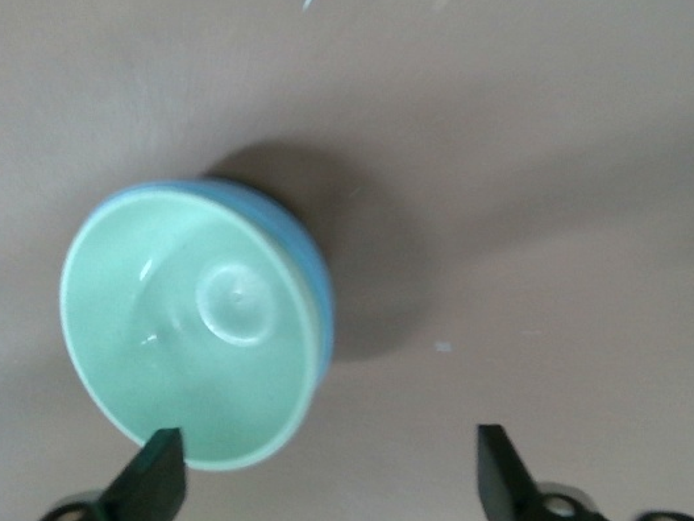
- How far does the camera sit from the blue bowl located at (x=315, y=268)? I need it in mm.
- About 242 mm.
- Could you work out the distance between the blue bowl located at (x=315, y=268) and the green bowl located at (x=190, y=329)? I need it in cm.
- About 8.8 cm.
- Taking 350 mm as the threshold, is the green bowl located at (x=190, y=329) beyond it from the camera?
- No.
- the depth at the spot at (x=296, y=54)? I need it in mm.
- About 233 mm.
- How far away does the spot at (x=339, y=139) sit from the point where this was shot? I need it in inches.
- About 9.6 in.
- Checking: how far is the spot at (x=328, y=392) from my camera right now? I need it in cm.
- About 31.2 cm.
